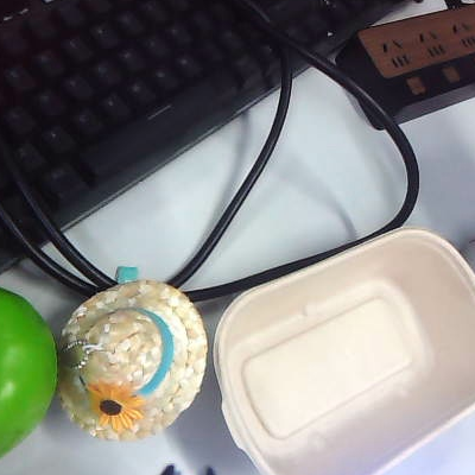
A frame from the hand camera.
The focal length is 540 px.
Quick check: width of the lunch box? Answer in centimetres.
Answer: 11.3 cm
Give the 3D distance separating the lunch box seen at (327, 371) and the power strip seen at (439, 44). Answer in centimetres.
Answer: 28.5 cm
